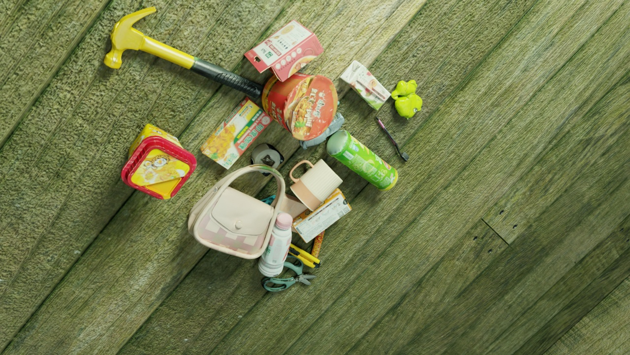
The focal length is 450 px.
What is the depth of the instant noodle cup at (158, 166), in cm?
89.6
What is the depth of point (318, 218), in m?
1.165
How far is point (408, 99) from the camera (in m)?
1.105
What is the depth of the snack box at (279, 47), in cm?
89.0
